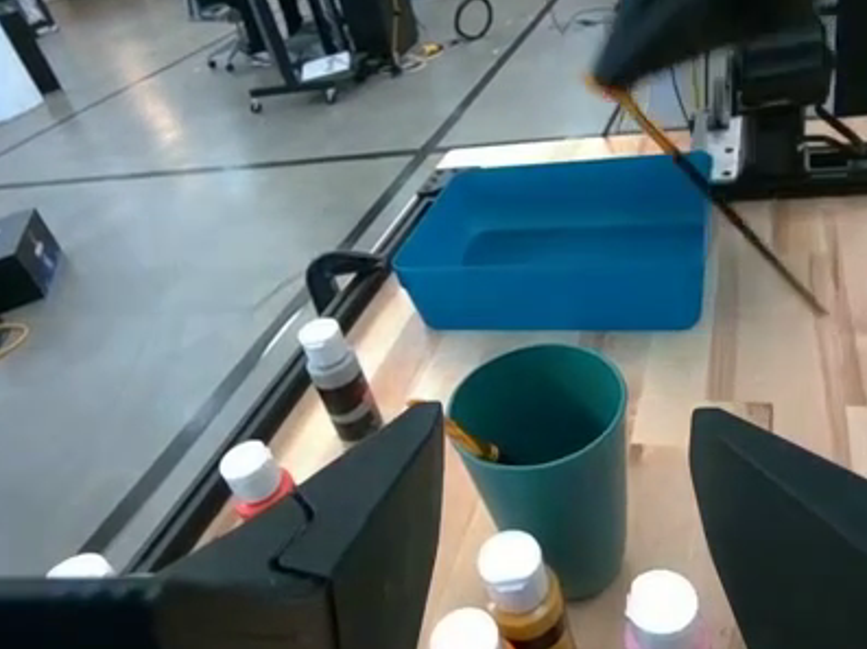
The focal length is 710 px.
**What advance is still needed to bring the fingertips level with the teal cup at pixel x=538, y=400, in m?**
~0.240 m.

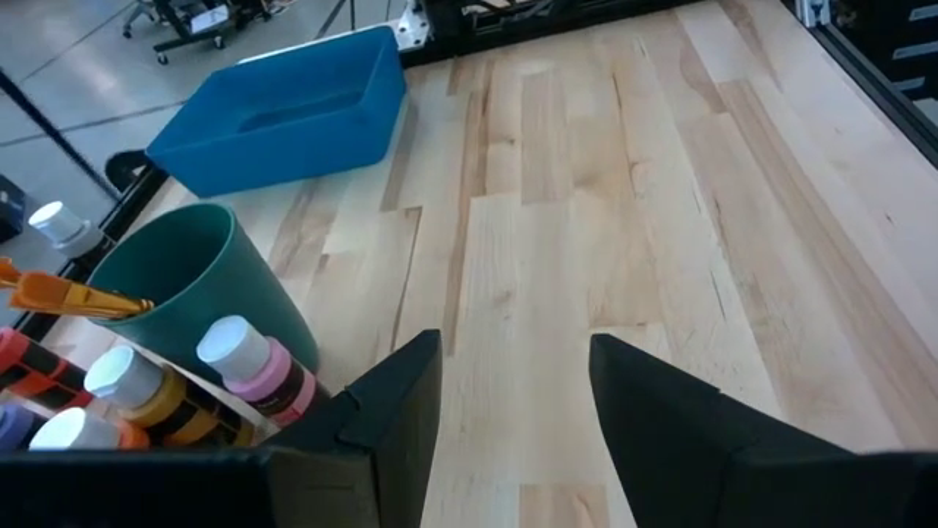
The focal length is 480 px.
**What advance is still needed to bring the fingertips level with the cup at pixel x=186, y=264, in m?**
~0.177 m.

